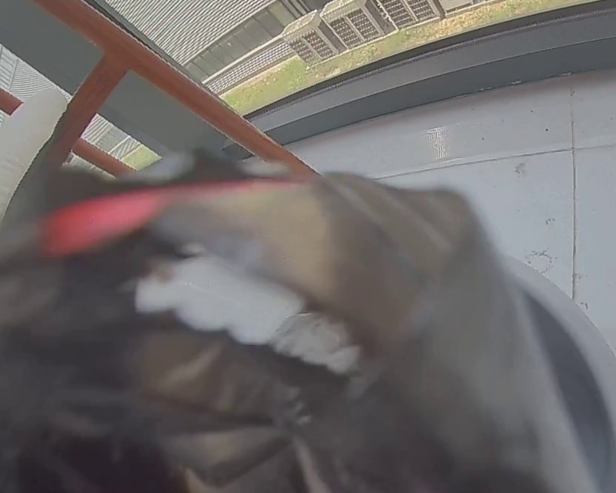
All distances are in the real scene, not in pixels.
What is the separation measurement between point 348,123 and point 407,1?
247mm

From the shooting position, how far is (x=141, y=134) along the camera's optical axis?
90.0 centimetres

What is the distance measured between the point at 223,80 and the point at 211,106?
1.630ft

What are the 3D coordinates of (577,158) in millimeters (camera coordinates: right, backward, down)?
(314, -373, -110)

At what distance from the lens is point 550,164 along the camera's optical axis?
0.396 m

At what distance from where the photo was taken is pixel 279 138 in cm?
83.0

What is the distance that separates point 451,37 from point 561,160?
0.289 meters

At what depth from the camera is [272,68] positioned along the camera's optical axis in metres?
0.763

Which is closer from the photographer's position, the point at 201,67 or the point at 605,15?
the point at 605,15

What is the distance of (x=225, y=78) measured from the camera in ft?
2.748

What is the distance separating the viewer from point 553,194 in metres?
0.380

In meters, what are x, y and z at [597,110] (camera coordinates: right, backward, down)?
(0.354, -0.375, -0.182)

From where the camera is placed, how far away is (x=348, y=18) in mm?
590

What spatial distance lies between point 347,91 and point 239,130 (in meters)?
0.317

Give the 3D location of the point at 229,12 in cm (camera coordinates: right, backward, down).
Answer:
(-16.7, -66.9, -42.5)

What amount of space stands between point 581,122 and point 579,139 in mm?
29

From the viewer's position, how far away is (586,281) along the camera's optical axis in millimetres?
317

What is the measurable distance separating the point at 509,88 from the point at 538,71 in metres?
0.054

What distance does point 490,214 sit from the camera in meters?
0.434
